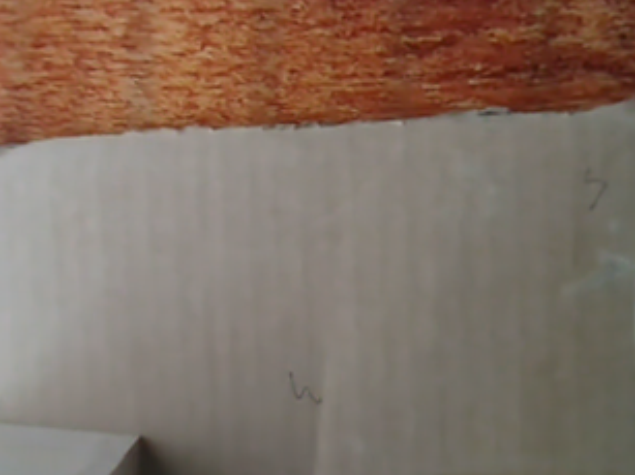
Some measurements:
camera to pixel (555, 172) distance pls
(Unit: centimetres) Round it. 27 cm
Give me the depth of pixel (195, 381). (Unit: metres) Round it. 0.28 m
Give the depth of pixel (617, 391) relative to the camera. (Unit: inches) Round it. 11 in
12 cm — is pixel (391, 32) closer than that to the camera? no
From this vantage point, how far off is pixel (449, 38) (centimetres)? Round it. 28 cm
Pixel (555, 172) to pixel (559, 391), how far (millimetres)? 64 mm
